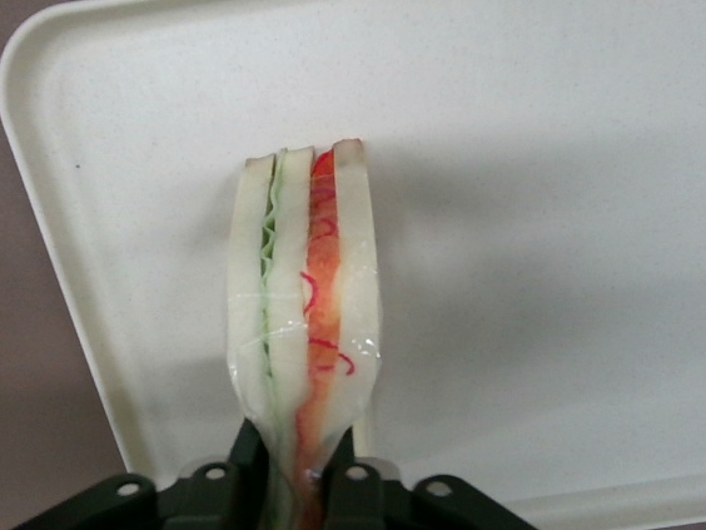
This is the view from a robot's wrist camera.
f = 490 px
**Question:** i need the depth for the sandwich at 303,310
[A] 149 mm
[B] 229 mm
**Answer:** [A]

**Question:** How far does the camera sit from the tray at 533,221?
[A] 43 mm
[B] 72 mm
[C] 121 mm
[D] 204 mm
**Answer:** [D]

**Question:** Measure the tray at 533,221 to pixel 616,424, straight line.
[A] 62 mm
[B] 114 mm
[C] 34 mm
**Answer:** [B]

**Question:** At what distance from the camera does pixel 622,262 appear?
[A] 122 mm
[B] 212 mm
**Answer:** [B]

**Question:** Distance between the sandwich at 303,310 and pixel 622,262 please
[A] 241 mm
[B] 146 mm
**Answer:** [B]

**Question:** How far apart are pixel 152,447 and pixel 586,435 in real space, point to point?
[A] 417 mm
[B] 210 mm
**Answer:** [B]

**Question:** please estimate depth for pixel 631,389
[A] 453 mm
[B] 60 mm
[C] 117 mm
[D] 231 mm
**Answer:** [D]

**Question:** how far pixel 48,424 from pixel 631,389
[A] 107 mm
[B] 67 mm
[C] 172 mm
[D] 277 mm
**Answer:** [D]

